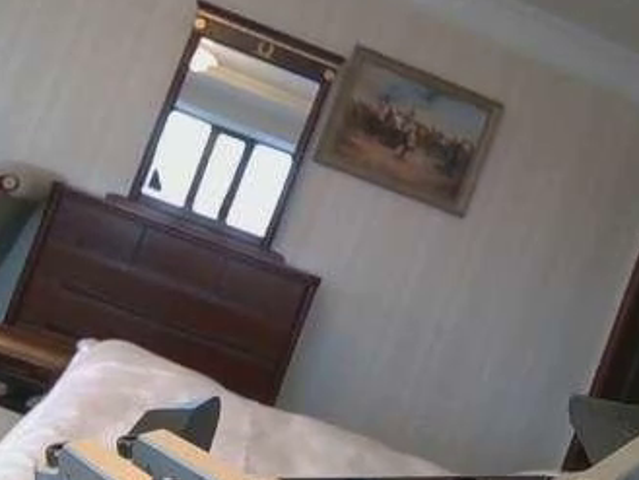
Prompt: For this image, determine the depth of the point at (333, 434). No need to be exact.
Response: 162 centimetres

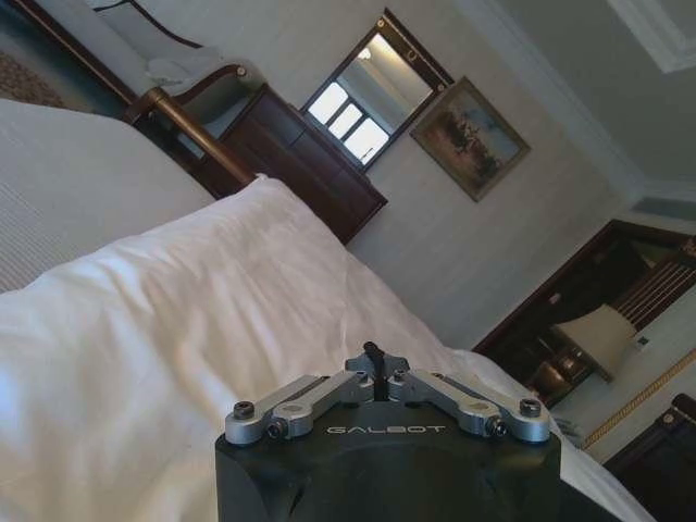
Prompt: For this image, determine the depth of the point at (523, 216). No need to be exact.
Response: 363 centimetres

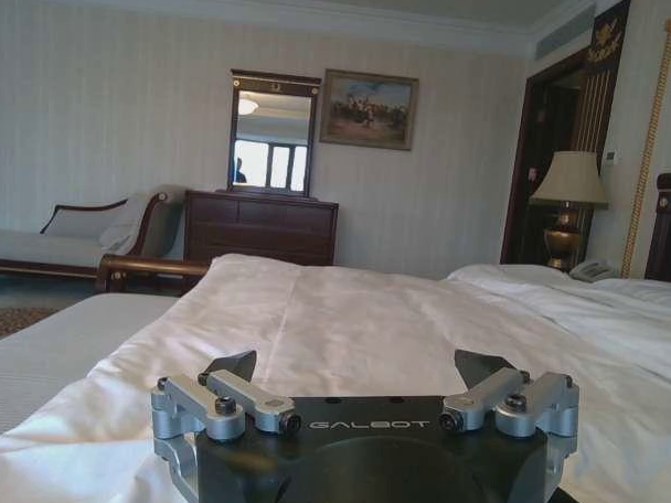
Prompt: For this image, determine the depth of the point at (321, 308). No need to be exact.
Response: 113 centimetres

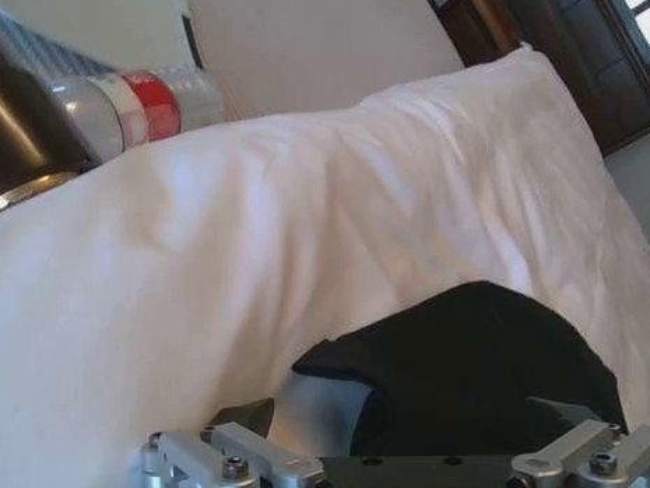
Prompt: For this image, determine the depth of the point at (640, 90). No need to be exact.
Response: 270 centimetres

